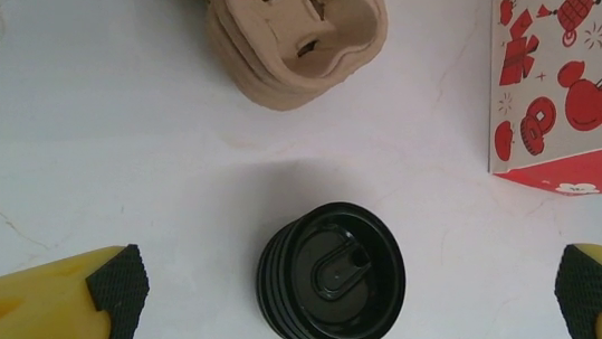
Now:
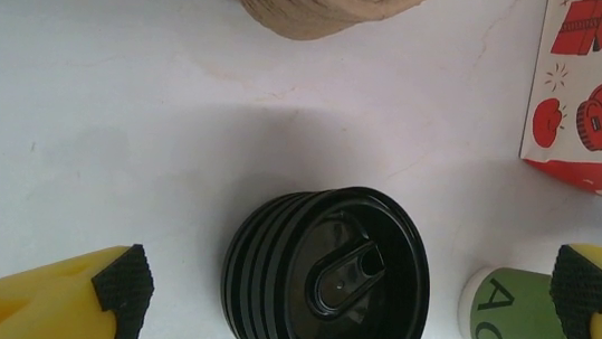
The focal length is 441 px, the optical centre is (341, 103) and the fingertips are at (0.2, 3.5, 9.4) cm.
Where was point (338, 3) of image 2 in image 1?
[297, 83]
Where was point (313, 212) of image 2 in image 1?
[305, 221]
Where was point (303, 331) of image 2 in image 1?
[315, 311]
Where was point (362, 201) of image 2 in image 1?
[340, 212]
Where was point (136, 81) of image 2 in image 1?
[182, 157]
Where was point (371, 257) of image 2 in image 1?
[358, 254]
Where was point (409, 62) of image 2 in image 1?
[379, 112]
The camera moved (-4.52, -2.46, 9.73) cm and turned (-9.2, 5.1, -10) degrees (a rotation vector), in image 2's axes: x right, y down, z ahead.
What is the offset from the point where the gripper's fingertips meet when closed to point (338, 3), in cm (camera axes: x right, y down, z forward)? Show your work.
In image 1: (297, 83)
Lens distortion: small
Without the rotation = (297, 83) rotated by (9.2, -5.1, 10) degrees = (266, -1)
Parallax in x = 266 − 338 = -72 px
Pixels from centre = 266 − 341 = -75 px
Depth = (focal length × move right − pixels from centre × move ahead) ÷ parallax = (441 × (-4.52) − (-75) × 9.73) ÷ (-72) = (-1993.32 − (-729.75)) ÷ (-72) = -1263.57 ÷ (-72) = 17.5 cm
Right of the camera = (x − centre x) × depth ÷ focal length = (338 − 341) × 17.5 ÷ 441 = -0.1 cm
Down from the camera = (y − centre y) × depth ÷ focal length = (3 − 103) × 17.5 ÷ 441 = -4.0 cm
From the fingertips = (right, down, depth) − fingertips = (-0.1, -4.0, 17.5) − (0.2, 3.5, 9.4) = (-0.3, -7.5, 8.1) cm
Between the fingers? no
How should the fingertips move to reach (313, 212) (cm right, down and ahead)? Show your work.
In image 1: (305, 221)
Lens distortion: small
Without the rotation = (305, 221) rotated by (9.2, -5.1, 10) degrees = (253, 138)
Parallax in y = 138 − 212 = -74 px
Pixels from centre = 138 − 103 = 35 px
Depth = (focal length × move down − pixels from centre × move ahead) ÷ parallax = (441 × (-2.46) − 35 × 9.73) ÷ (-74) = (-1084.86 − 340.55) ÷ (-74) = -1425.41 ÷ (-74) = 19.3 cm
Right of the camera = (x − centre x) × depth ÷ focal length = (313 − 341) × 19.3 ÷ 441 = -1.2 cm
Down from the camera = (y − centre y) × depth ÷ focal length = (212 − 103) × 19.3 ÷ 441 = 4.8 cm
From the fingertips = (right, down, depth) − fingertips = (-1.2, 4.8, 19.3) − (0.2, 3.5, 9.4) = (-1.4, 1.3, 9.9) cm
Between the fingers? no
